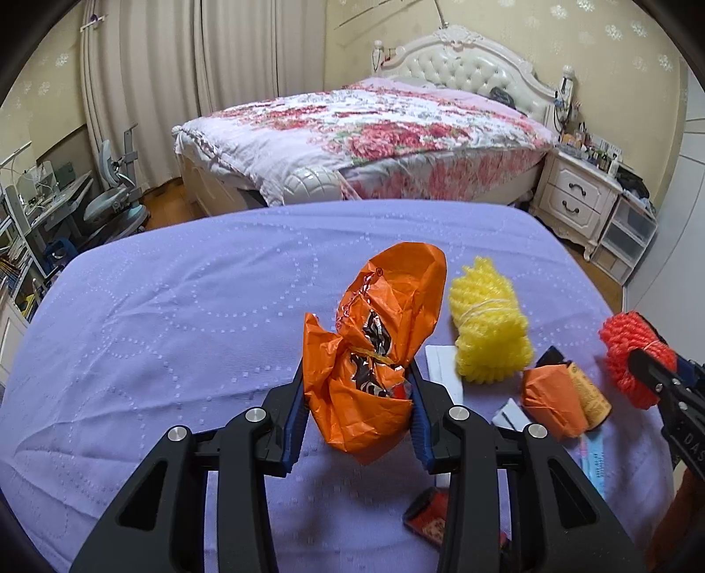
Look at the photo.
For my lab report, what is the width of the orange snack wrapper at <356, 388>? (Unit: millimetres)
43 mm

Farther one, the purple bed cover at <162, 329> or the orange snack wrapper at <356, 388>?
The purple bed cover

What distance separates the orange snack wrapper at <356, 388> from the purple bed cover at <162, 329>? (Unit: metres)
0.183 m

